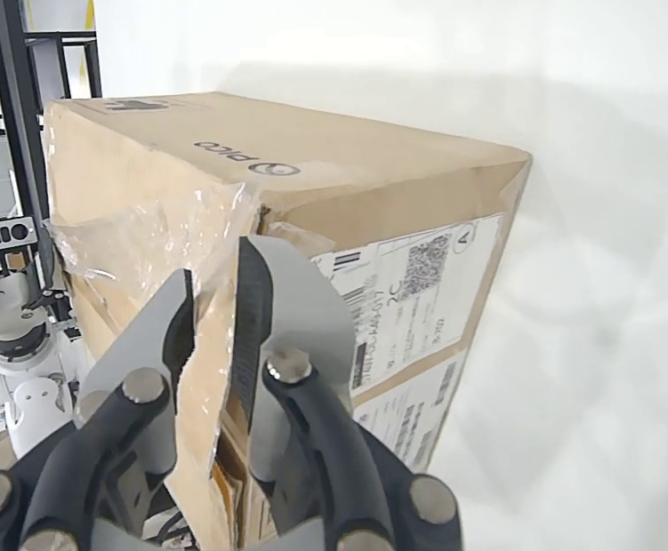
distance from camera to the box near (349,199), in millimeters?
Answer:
137 mm
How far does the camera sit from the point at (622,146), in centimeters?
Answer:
19.6 cm
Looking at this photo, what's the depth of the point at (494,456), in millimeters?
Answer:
291 mm
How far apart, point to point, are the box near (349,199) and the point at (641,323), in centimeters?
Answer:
15.3 cm
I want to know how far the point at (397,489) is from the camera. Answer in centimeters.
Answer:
7.4 cm
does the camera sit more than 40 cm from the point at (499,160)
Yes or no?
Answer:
no
